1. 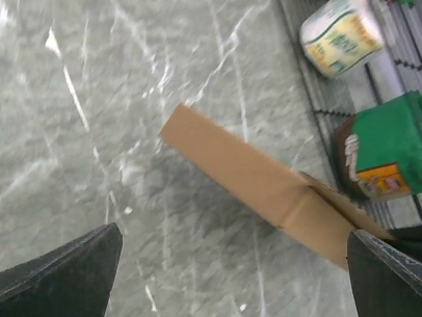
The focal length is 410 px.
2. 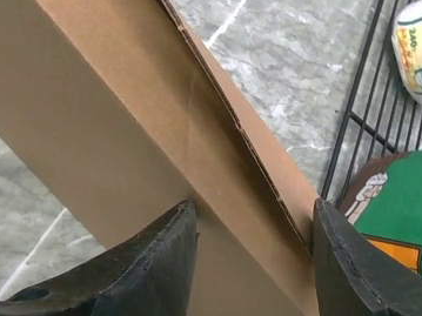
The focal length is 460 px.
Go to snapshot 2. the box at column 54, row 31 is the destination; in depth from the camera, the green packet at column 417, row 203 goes closer
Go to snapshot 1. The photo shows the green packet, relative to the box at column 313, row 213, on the right.
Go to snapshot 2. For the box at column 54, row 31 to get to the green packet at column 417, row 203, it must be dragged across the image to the right.
